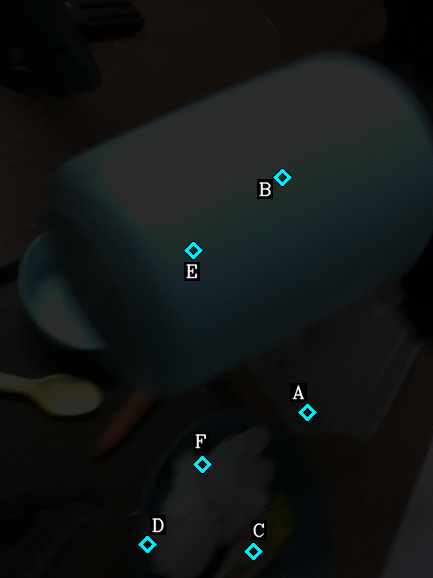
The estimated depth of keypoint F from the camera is 0.378 m.
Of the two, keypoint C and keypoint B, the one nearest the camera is keypoint B.
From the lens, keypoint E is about 0.088 m away.
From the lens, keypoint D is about 0.323 m away.
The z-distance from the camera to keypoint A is 0.433 m.
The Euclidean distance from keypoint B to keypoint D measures 0.327 m.
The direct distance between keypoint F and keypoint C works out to 0.085 m.
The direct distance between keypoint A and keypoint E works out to 0.385 m.
